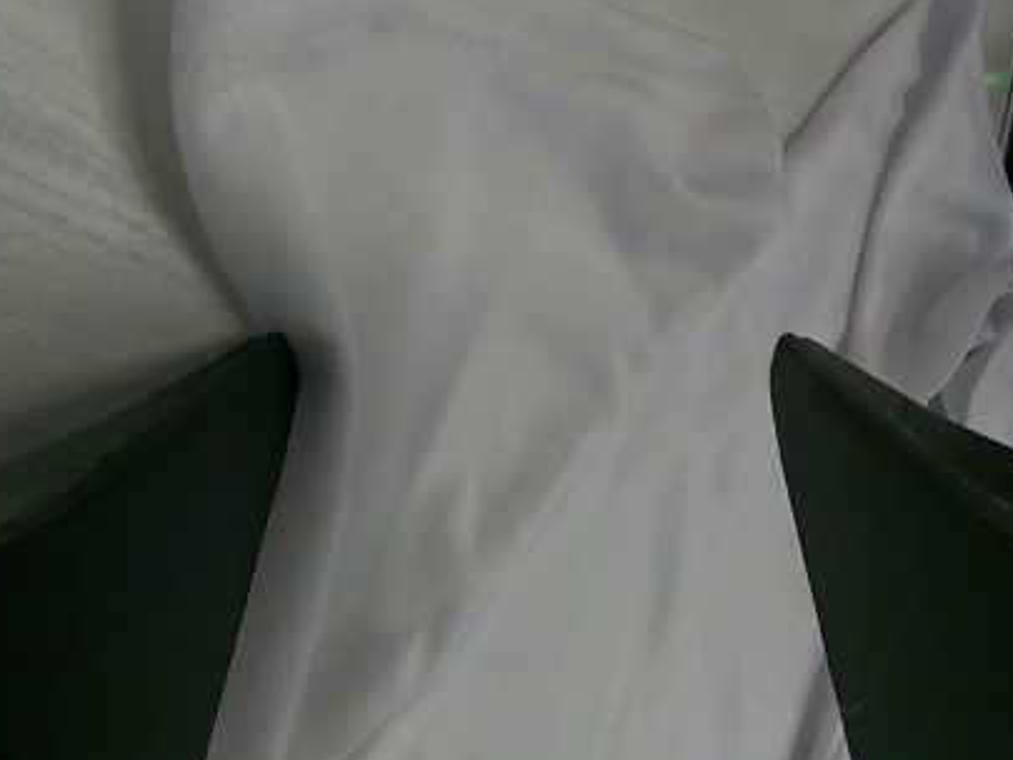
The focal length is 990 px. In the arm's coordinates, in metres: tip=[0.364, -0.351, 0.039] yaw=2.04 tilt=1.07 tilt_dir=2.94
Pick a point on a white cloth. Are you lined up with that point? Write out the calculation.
White cloth: at (519, 213)
Where the gripper would land, going straight down: (401, 335)
Error right in the image ≈ 0.030 m
Error up in the image ≈ 0.019 m
Image right, in the arm's axes = (cos(yaw), sin(yaw)) = (cos(2.04), sin(2.04)) = (-0.452, 0.892)
Image up, in the arm's axes = (-sin(yaw), cos(yaw)) = (-0.892, -0.452)
Move = error right × image right + error up × image up = 0.030 × (-0.452, 0.892) + 0.019 × (-0.892, -0.452) = (-0.031, 0.018) m
Target = tip + move = (0.364, -0.351) + (-0.031, 0.018) = (0.333, -0.333) m
Distance to move = √((-0.031)² + 0.018²) = 0.036 m
Lined up (within 0.02 m)? 0.036 ≥ 0.02, so no
